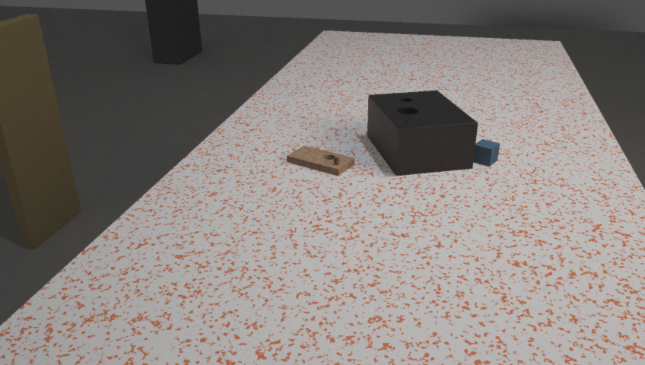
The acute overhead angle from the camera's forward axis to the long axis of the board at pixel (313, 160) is 57 deg.
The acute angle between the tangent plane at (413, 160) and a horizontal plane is 90 deg.
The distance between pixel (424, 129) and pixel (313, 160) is 145 mm.
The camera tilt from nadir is 63 deg.
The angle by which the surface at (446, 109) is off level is 0 deg.
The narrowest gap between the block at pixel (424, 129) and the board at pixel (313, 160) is 42 mm.
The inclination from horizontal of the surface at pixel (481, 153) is 90 deg.
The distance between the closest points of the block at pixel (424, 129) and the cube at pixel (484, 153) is 8 mm.
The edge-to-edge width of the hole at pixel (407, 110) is 27 mm.
